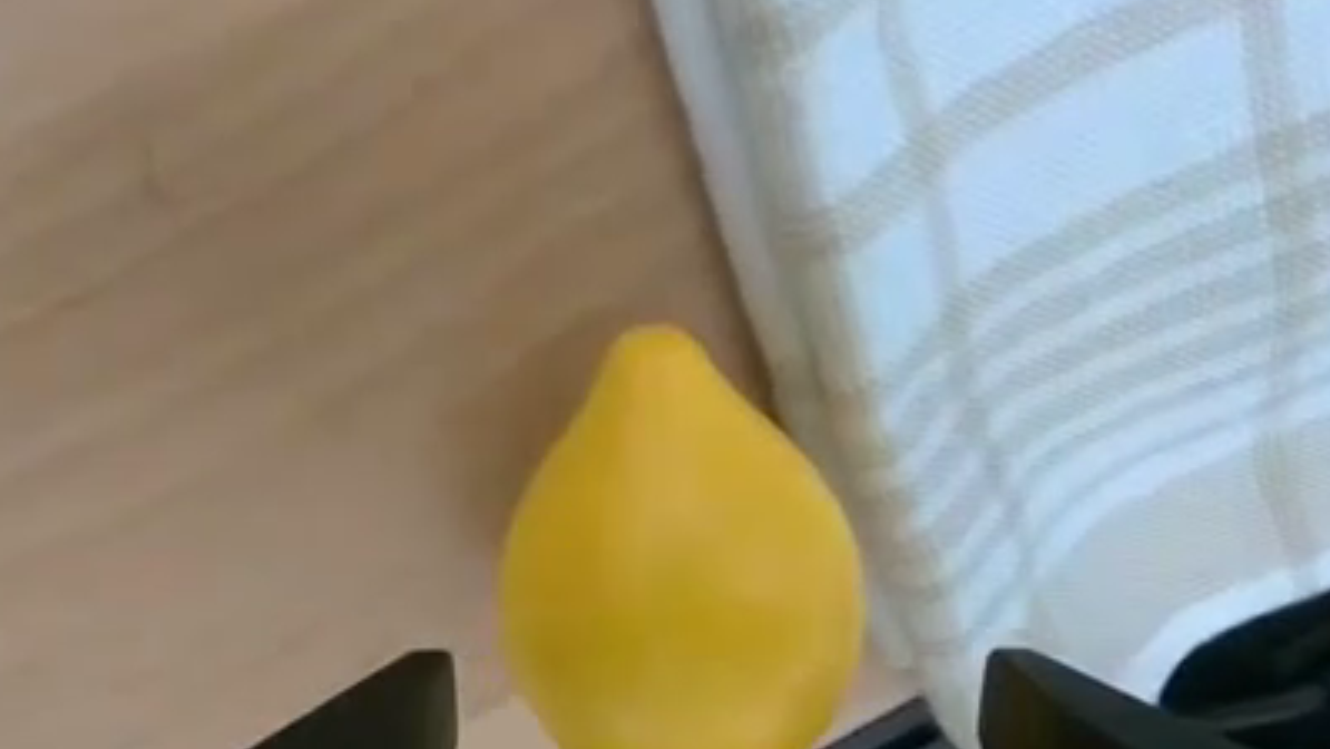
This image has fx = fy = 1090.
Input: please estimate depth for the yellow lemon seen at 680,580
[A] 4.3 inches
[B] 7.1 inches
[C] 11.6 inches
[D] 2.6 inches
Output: A
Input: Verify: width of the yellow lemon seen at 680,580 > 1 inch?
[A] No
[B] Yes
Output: B
